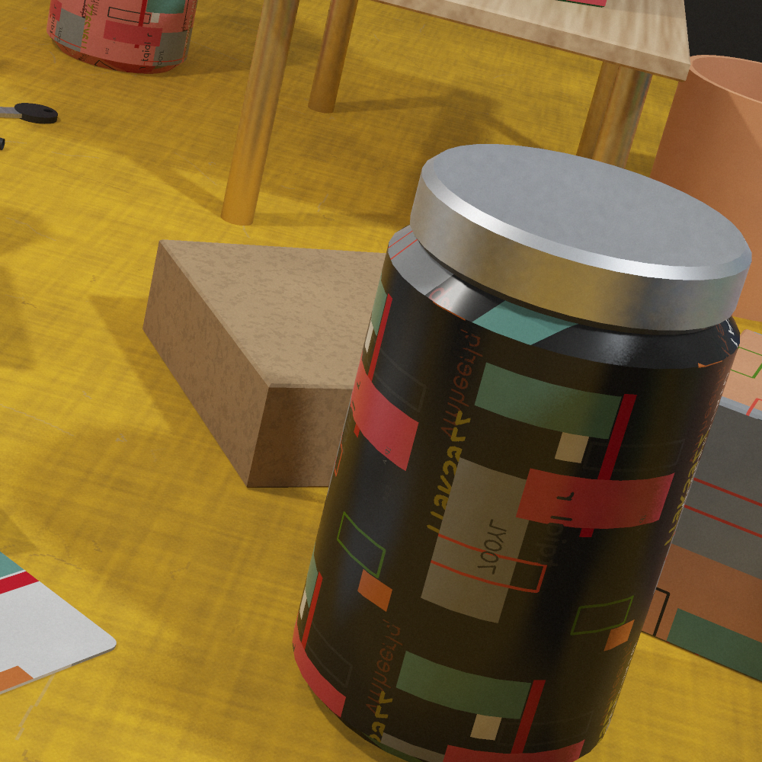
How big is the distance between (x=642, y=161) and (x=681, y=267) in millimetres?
581

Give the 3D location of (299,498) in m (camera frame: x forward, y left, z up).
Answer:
(0.486, 0.023, -0.033)

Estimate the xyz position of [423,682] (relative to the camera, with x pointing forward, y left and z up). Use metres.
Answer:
(0.372, -0.009, -0.065)

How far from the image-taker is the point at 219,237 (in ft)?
2.170

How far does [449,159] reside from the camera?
0.370 m

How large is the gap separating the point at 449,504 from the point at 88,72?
52.1 cm

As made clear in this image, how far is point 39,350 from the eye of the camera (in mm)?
535

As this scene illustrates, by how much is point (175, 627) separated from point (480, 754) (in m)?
0.083

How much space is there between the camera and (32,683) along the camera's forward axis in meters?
0.381

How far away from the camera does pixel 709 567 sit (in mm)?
449

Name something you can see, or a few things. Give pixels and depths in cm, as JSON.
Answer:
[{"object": "key", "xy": [30, 113], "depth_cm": 73.7}]

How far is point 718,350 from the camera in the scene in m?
0.356

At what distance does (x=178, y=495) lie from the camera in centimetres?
47.2

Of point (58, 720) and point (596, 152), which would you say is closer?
point (58, 720)

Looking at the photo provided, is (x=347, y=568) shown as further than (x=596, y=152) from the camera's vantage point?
No

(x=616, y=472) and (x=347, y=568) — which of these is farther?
(x=347, y=568)

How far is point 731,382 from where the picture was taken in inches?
17.66

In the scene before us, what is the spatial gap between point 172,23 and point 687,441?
534 millimetres
